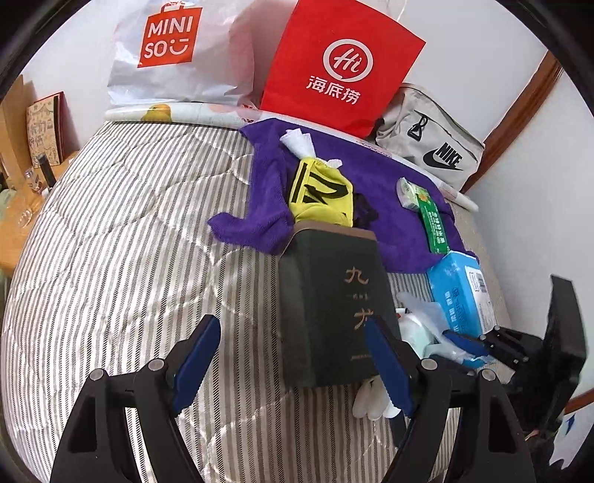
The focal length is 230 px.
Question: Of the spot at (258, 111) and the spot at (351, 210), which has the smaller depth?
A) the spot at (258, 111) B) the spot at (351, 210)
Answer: B)

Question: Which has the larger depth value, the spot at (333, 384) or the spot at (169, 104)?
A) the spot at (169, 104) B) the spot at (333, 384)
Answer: A)

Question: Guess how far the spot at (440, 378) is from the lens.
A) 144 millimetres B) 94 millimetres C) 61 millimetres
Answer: C)

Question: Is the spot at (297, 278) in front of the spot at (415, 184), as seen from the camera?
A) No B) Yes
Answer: B)

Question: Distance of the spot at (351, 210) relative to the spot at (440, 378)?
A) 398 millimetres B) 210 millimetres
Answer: B)

